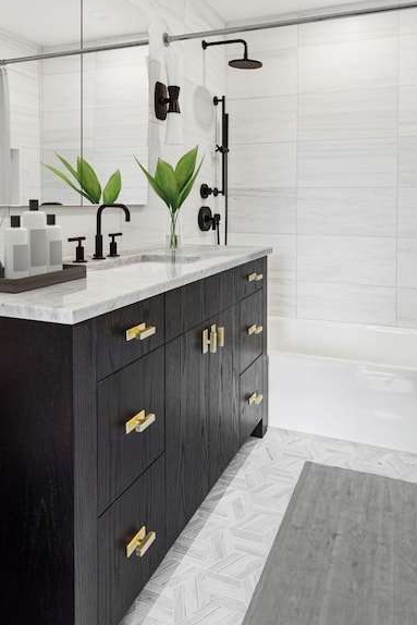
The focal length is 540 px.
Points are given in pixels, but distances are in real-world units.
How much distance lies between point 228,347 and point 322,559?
782 mm

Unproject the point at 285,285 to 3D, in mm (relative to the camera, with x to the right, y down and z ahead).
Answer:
(538, -198, 3740)

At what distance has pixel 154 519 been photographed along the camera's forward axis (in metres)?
1.66

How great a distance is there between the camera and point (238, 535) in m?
2.06

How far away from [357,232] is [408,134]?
0.70 metres

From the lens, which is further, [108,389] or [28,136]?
[28,136]

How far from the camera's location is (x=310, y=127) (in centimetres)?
349

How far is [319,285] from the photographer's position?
3.65m

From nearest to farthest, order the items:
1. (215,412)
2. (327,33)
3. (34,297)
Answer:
(34,297), (215,412), (327,33)

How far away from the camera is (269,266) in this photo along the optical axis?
379 centimetres

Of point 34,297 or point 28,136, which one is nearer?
point 34,297

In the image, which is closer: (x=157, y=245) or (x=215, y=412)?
(x=215, y=412)

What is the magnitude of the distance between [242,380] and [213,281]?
585mm

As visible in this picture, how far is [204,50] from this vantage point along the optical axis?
10.6 feet

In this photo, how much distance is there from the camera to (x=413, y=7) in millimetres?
2283

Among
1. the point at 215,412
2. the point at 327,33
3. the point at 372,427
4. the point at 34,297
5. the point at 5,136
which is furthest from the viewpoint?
the point at 327,33

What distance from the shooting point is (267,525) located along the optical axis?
2108 millimetres

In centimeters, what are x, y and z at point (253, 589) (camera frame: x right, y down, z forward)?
(14, 84, 180)

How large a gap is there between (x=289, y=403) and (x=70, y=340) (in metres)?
1.91

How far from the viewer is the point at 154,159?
2.70 meters

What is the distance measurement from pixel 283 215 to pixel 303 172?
32 cm

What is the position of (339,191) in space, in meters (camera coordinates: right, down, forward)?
(0.87, -0.81, 3.49)

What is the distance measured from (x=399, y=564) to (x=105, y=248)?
5.39 feet
